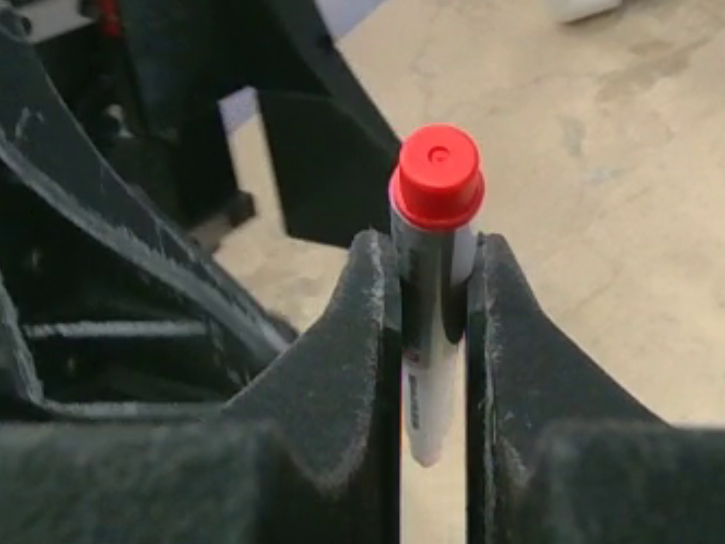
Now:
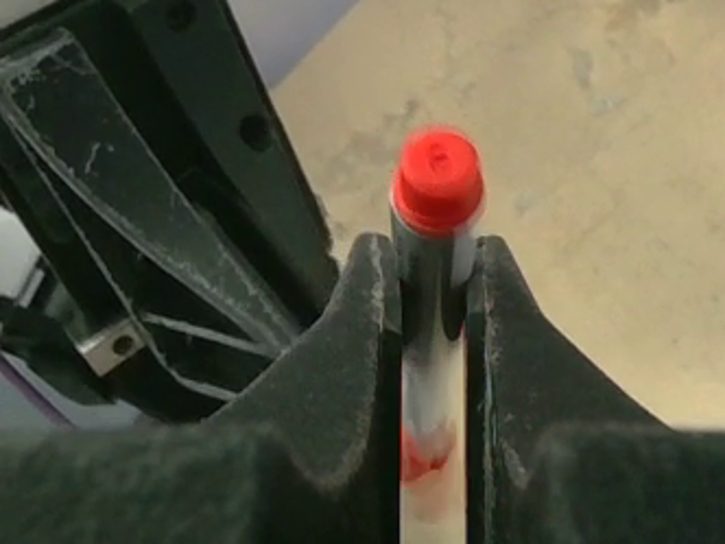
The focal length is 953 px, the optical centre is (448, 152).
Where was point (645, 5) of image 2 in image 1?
[638, 77]
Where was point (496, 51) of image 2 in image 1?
[479, 112]
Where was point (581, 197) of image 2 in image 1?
[577, 266]
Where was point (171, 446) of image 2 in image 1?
on the gripper
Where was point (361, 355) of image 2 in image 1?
on the gripper
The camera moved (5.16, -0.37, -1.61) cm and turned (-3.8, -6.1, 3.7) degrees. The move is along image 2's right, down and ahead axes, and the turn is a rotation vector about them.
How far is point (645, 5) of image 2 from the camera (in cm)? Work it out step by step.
Same point in image 1: (638, 77)
Lens distortion: small
With the camera's turn undone = (638, 77) rotated by (3.8, 6.1, -3.7) degrees = (741, -6)
Disparity in x = 741 - 645 = 96 px
Pixels from centre = 741 - 448 = 293 px
Depth = (focal length * move right - pixels from centre * move ahead) / disparity = (953 * 5.16 - 293 * (-1.61)) / 96 = (4917.48 - (-471.73)) / 96 = 5389.21 / 96 = 56.1 cm
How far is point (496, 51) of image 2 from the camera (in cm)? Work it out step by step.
Same point in image 1: (479, 112)
Lens distortion: small
With the camera's turn undone = (479, 112) rotated by (3.8, 6.1, -3.7) degrees = (577, 42)
Disparity in x = 577 - 496 = 81 px
Pixels from centre = 577 - 448 = 129 px
Depth = (focal length * move right - pixels from centre * move ahead) / disparity = (953 * 5.16 - 129 * (-1.61)) / 81 = (4917.48 - (-207.69)) / 81 = 5125.17 / 81 = 63.3 cm
